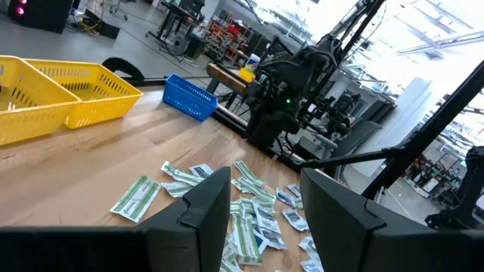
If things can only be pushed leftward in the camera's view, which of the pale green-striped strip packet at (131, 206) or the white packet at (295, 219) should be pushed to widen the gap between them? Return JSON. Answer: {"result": "the pale green-striped strip packet"}
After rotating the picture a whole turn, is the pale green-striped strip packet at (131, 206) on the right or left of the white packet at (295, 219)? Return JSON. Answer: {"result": "left"}
